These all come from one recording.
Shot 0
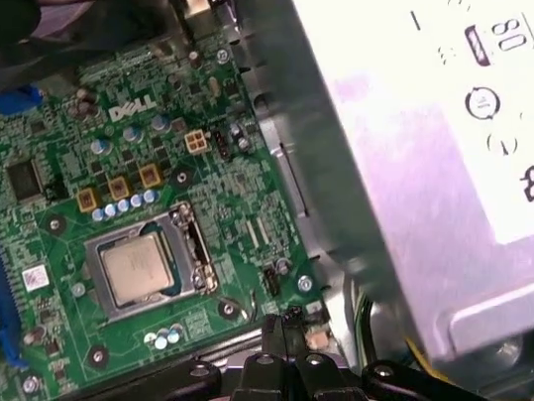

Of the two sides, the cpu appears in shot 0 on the left.
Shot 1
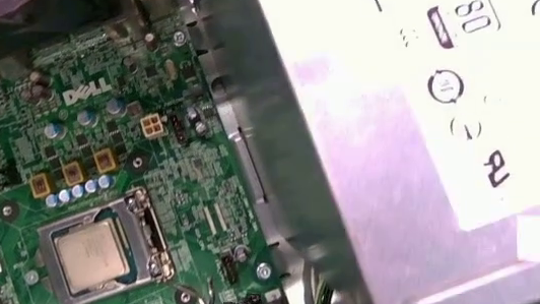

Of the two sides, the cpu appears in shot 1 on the left.
